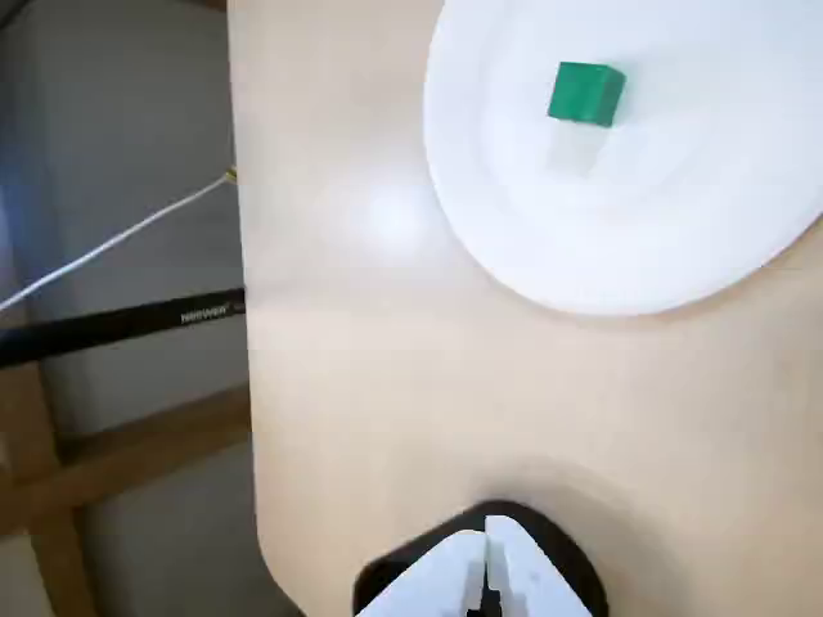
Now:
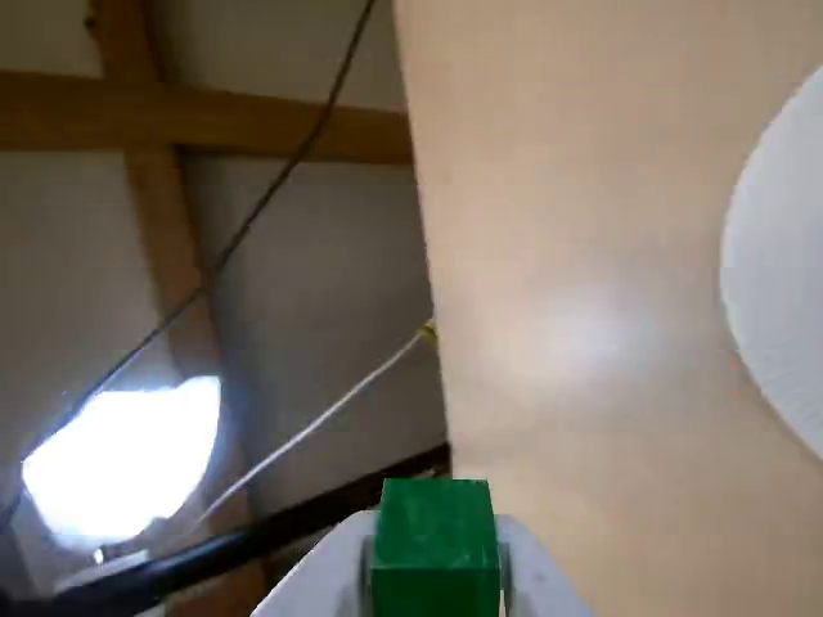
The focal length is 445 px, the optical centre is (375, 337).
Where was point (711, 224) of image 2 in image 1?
[420, 60]
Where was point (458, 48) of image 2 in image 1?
out of view
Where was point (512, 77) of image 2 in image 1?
out of view
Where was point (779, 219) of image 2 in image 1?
[451, 52]
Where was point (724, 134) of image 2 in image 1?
out of view
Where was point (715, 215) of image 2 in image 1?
[422, 53]
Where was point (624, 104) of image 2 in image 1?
out of view
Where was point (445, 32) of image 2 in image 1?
out of view
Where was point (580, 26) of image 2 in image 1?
out of view
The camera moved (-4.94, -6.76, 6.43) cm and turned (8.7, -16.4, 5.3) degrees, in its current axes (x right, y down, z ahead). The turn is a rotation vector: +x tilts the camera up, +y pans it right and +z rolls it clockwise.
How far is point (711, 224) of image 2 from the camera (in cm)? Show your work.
Match in image 1: (420, 60)
Lens distortion: small
Without the rotation = (420, 60) rotated by (-8.7, 16.4, -5.3) degrees = (524, 124)
Disparity in x = 524 - 711 = -187 px
Pixels from centre = 524 - 375 = 149 px
Depth = (focal length · move right - pixels from centre · move ahead) / disparity = (445 · (-4.94) - 149 · 6.43) / (-187) = (-2198.3 - 958.07) / (-187) = -3156.37 / (-187) = 16.9 cm
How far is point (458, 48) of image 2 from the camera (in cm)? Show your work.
Match in image 1: out of view, so can't triangulate
Estimated depth ≈ 24.1 cm
